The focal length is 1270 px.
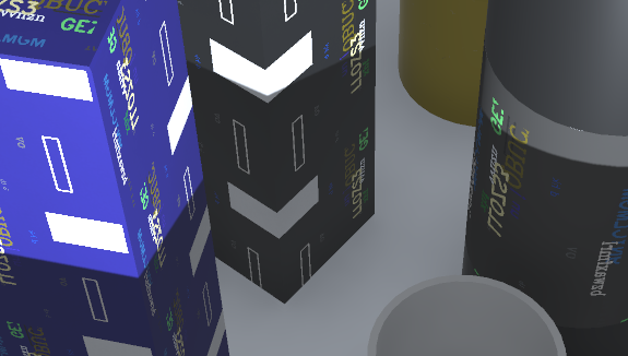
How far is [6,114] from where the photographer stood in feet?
1.030

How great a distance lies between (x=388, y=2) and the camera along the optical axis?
0.701 m

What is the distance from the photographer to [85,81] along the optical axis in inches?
11.72

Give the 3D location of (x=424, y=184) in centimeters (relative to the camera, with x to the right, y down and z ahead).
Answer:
(5.3, 0.3, 61.7)

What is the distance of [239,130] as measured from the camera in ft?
1.642

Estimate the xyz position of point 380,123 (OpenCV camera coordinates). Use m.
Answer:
(0.034, -0.027, 0.643)

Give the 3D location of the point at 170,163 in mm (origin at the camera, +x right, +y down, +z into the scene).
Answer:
(-42, -4, 371)

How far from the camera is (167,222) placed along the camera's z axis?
14.86 inches

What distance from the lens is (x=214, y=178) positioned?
54.1 cm

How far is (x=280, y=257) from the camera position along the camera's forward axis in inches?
21.53

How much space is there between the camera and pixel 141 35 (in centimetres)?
32.6

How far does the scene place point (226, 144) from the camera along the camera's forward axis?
515mm
